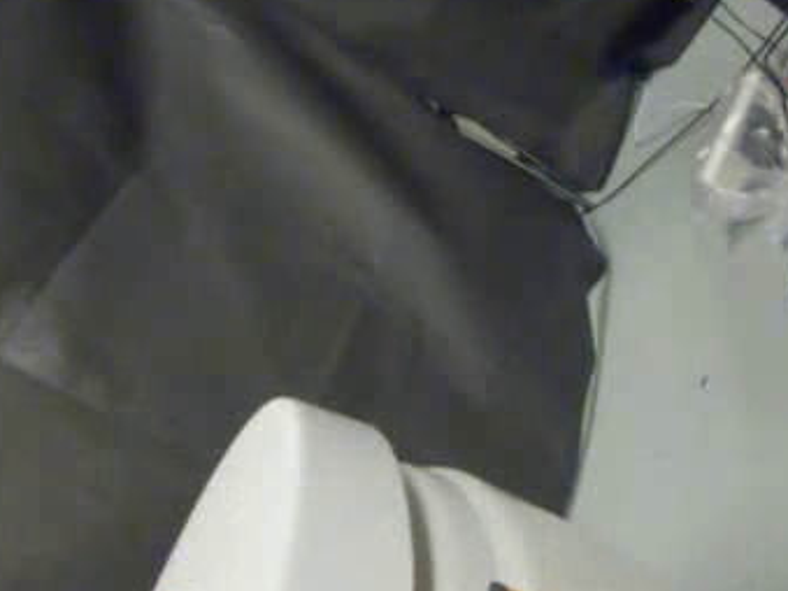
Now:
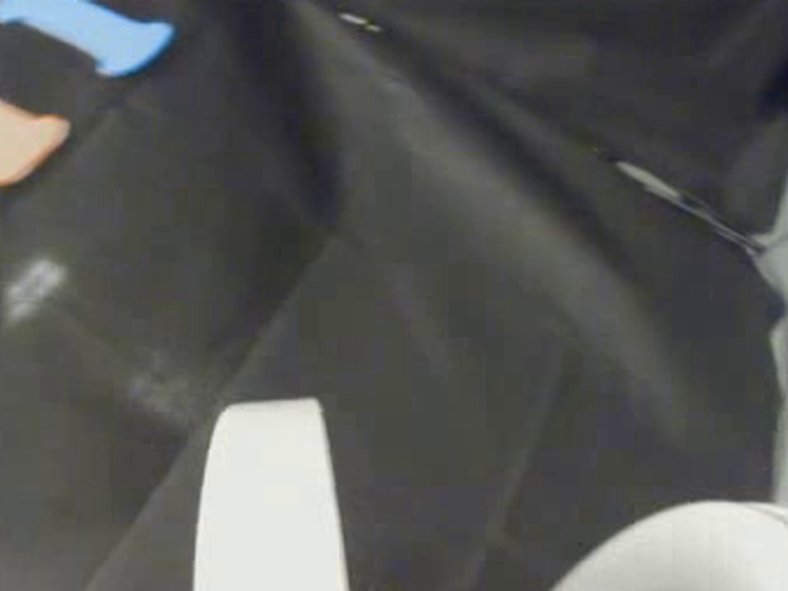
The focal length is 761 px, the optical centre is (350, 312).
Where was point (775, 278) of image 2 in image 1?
[599, 236]
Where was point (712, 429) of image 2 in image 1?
[516, 387]
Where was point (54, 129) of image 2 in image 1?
out of view
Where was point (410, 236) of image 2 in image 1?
[211, 181]
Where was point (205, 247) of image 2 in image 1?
[0, 189]
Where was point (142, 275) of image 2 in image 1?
out of view
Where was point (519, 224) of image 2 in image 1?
[324, 172]
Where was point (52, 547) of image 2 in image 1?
out of view
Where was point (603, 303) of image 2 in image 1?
[406, 255]
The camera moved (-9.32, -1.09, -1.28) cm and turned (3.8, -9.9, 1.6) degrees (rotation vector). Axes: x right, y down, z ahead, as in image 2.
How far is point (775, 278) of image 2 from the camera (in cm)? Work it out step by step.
Match in image 1: (599, 236)
Lens distortion: too large to triangulate
Depth by eye ≈ 105.1 cm
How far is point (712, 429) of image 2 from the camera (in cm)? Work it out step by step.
Match in image 1: (516, 387)
Lens distortion: too large to triangulate
Depth by eye ≈ 85.8 cm
